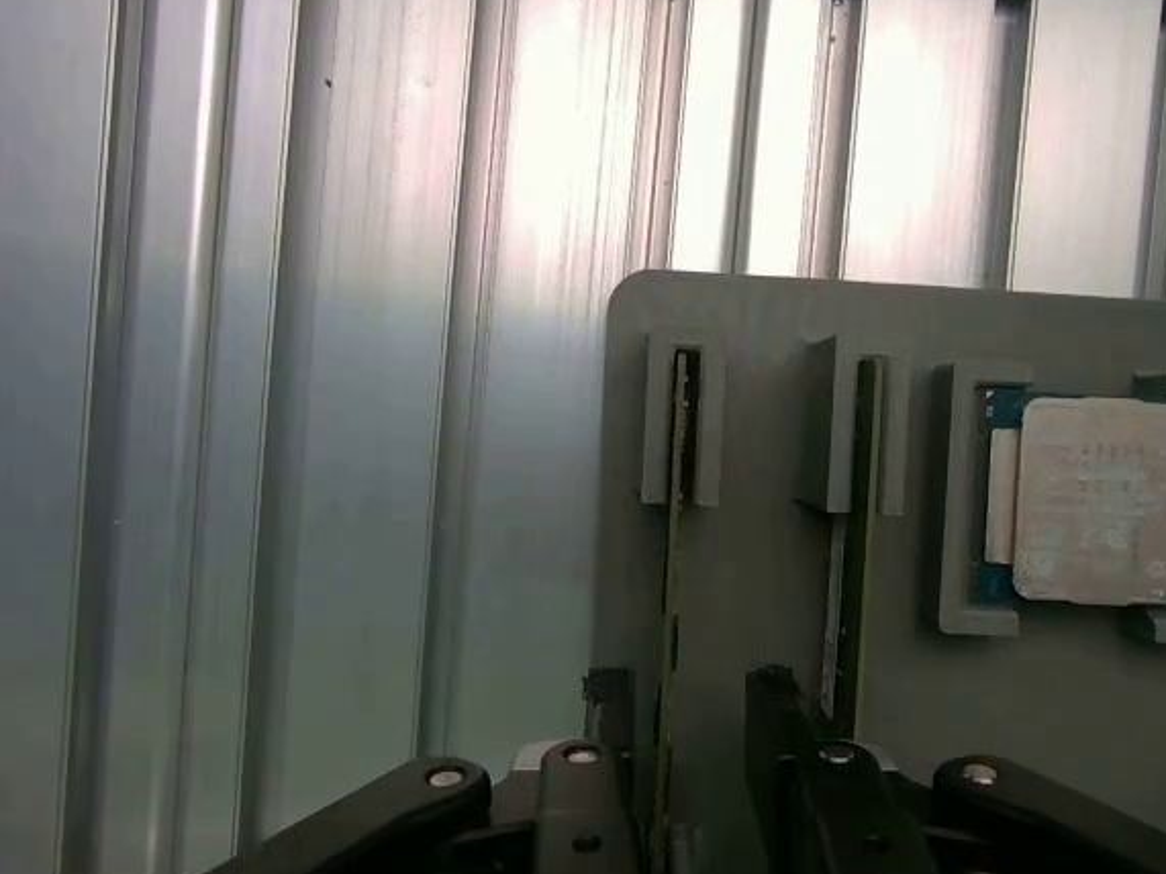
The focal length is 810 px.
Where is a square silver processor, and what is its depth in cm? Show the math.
Location: (1109, 527)
Endpoints: (1095, 602), (1106, 399)
Span in the image = √((1106 − 1095)² + (602 − 399)²) = 203 px
Real span ≈ 4.3 cm
Depth = focal length × real span ÷ span in the image = 810 × 4.3 ÷ 203 = 17.2 cm
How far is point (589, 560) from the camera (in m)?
0.183
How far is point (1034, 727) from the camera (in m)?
0.180
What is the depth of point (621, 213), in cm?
18.5
